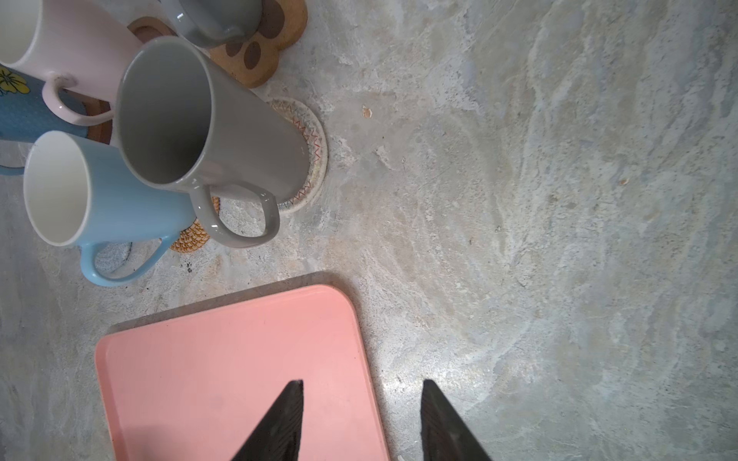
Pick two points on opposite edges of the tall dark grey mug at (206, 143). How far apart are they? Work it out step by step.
Actual size ~ 7.8 cm
Opposite edges: (170, 189), (249, 90)
Apparent size = sqrt((249 - 170)**2 + (189 - 90)**2) = 127 px
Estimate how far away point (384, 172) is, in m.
0.236
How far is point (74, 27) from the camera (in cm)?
21.5
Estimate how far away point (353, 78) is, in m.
0.240
